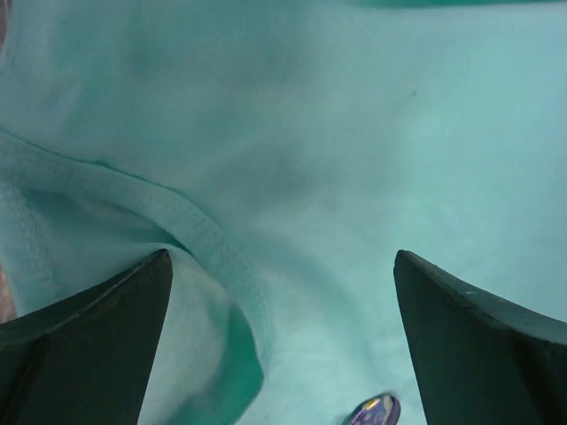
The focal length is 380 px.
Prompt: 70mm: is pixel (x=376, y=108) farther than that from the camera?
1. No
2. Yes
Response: 2. Yes

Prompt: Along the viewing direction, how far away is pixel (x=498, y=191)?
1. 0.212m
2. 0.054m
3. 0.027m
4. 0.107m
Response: 1. 0.212m

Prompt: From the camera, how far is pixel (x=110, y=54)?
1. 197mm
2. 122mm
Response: 2. 122mm

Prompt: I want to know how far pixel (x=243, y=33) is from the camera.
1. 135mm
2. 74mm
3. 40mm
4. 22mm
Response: 1. 135mm

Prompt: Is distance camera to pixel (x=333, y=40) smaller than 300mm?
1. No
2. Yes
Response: 2. Yes

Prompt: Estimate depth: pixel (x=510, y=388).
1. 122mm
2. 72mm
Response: 2. 72mm

